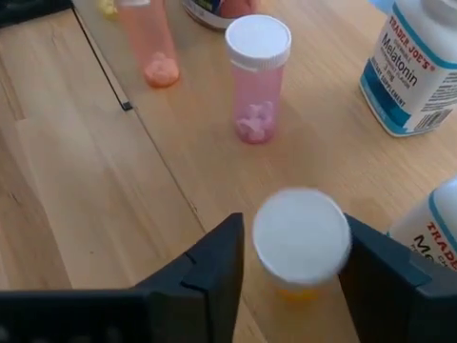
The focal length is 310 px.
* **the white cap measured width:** 2.6 cm.
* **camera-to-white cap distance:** 8.3 cm.
